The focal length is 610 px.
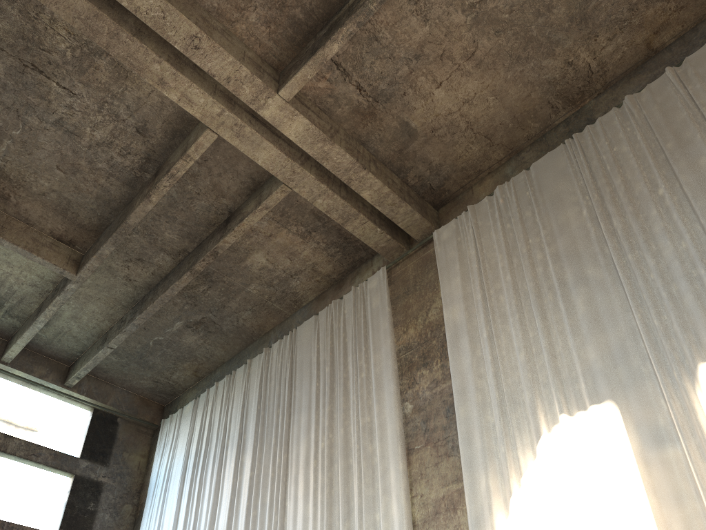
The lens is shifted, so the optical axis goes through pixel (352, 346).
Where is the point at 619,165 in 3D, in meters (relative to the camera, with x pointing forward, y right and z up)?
(8.00, 3.52, 2.40)

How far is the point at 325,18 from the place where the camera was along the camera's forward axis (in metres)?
8.15

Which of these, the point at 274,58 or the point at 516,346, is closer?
the point at 516,346

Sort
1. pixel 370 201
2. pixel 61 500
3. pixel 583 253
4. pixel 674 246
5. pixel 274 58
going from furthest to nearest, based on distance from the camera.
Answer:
pixel 61 500 > pixel 370 201 > pixel 274 58 > pixel 583 253 > pixel 674 246

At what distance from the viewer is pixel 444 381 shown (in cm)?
884

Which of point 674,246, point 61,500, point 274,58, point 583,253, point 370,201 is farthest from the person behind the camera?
point 61,500

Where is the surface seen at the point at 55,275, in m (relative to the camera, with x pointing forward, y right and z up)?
(12.00, -5.89, 1.42)

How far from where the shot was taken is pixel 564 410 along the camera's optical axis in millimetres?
6944

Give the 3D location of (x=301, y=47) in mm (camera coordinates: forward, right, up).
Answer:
(8468, -718, 4176)

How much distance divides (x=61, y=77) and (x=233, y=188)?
116 inches

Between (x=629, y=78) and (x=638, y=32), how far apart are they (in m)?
0.62

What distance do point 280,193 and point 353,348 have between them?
2.85m

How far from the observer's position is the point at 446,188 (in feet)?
34.2

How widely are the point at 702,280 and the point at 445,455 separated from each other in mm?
3749

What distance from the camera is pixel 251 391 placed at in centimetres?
1256

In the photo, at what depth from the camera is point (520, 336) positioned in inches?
310

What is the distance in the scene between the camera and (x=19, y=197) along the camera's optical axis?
413 inches

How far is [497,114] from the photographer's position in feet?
30.6

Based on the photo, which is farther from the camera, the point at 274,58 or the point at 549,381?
the point at 274,58

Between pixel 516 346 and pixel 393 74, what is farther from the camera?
pixel 393 74

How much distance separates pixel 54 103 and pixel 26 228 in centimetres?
276

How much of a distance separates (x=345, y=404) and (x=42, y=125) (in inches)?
254

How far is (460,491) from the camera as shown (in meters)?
7.78
